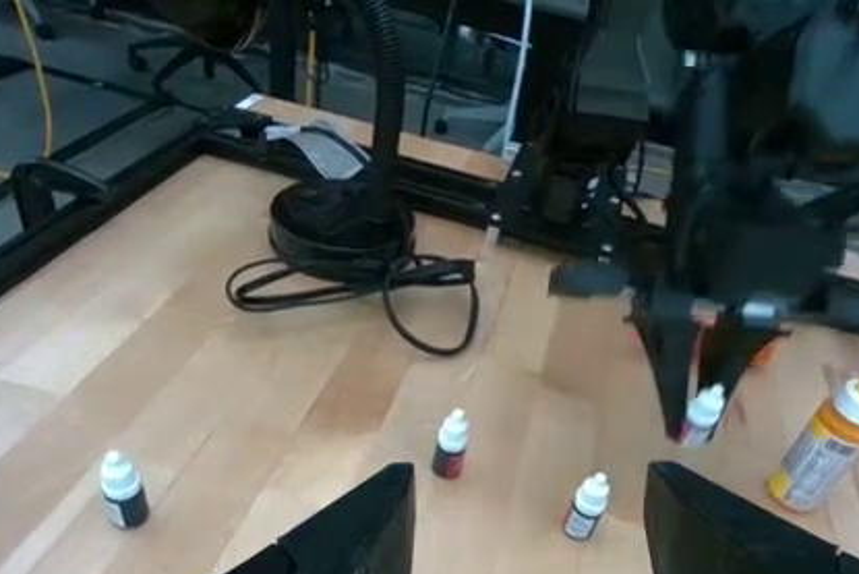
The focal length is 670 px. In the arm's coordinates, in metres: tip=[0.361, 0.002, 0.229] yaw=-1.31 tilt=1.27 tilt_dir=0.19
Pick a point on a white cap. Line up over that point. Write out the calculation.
White cap: pixel (121, 479)
Where the gripper would land: below the image
Offset right in the image ~ -0.141 m
Offset up in the image ~ 0.159 m
Image right, in the arm's axes = (cos(yaw), sin(yaw)) = (cos(-1.31), sin(-1.31)) = (0.258, -0.966)
Image up, in the arm's axes = (-sin(yaw), cos(yaw)) = (0.966, 0.258)
Move = offset right * image right + offset up * image up = -0.141 * (0.258, -0.966) + 0.159 * (0.966, 0.258) = (0.117, 0.177) m
Target = tip + move = (0.361, 0.002) + (0.117, 0.177) = (0.478, 0.179) m
Distance to move = sqrt(0.117**2 + 0.177**2) = 0.212 m
Already lined up (within 0.02 m)? 0.212 >= 0.02, so no
